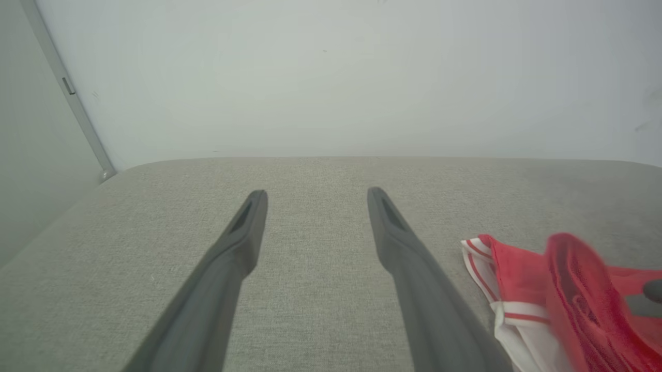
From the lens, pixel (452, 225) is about two hundred ninety-five millimetres away.
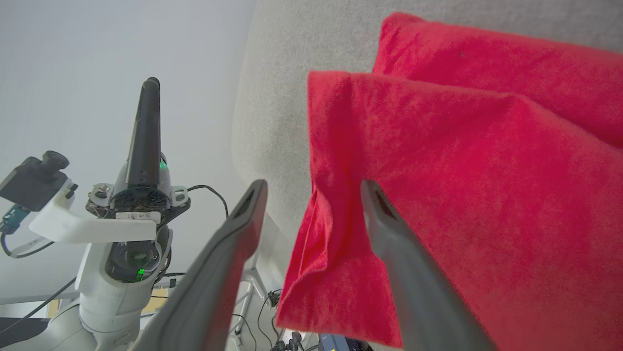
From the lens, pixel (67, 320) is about two hundred seventy-one millimetres away.
